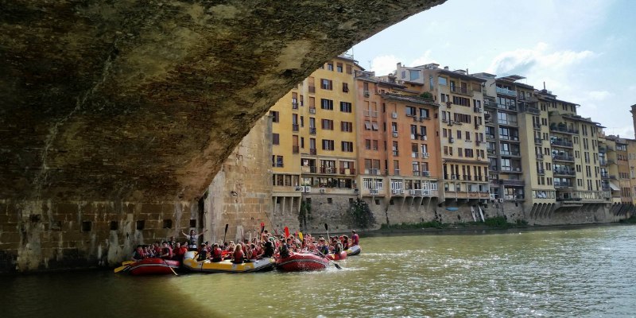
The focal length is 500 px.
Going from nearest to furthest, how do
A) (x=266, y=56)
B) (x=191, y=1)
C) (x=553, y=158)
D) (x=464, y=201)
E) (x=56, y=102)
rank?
(x=191, y=1)
(x=266, y=56)
(x=56, y=102)
(x=464, y=201)
(x=553, y=158)

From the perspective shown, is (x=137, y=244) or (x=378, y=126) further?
(x=378, y=126)

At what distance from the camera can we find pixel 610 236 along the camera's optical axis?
40.1 m

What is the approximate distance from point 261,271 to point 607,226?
2342 inches

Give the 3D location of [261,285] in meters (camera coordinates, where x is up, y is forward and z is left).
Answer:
(-3.99, 15.96, 1.80)

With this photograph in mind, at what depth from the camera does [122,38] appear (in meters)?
9.12

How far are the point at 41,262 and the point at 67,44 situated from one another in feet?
36.7

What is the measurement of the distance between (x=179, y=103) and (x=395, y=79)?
167 feet

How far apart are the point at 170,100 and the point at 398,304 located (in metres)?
7.49

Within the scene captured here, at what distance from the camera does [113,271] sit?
61.4 feet

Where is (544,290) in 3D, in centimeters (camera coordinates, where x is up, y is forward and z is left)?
(-380, 1458, -653)

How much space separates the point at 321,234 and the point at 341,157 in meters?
8.75

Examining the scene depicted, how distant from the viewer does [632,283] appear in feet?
51.0

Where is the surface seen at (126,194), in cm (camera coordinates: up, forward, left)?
(-132, 1881, 716)

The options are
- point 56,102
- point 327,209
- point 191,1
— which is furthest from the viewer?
point 327,209

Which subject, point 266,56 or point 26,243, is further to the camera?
point 26,243

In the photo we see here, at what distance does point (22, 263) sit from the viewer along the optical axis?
17.1 m

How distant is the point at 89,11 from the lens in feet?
26.7

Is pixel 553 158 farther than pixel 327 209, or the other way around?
pixel 553 158

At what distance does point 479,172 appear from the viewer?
206 ft

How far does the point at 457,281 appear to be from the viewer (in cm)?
1620

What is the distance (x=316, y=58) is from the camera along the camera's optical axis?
33.7ft

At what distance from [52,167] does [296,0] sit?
11481 millimetres
